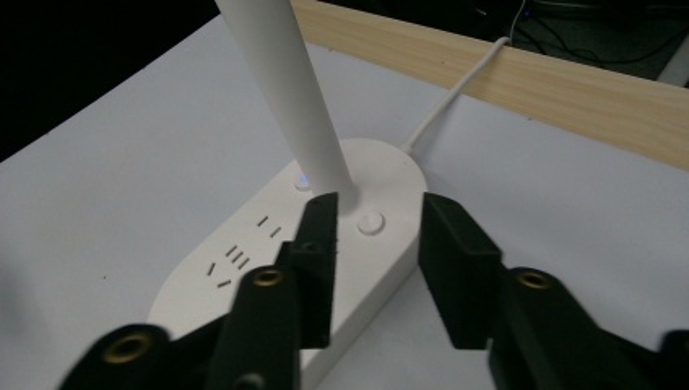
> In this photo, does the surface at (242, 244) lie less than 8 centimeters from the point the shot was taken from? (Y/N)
N
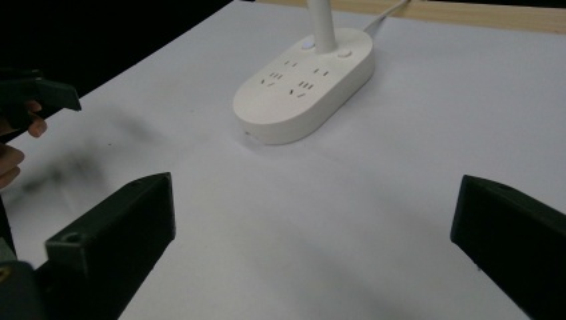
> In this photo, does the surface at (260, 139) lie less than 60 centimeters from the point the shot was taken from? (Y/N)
Y
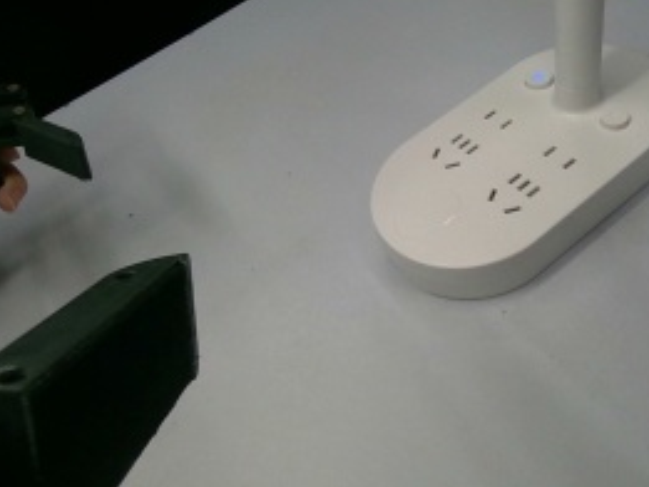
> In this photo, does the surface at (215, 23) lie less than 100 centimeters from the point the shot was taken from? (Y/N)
Y
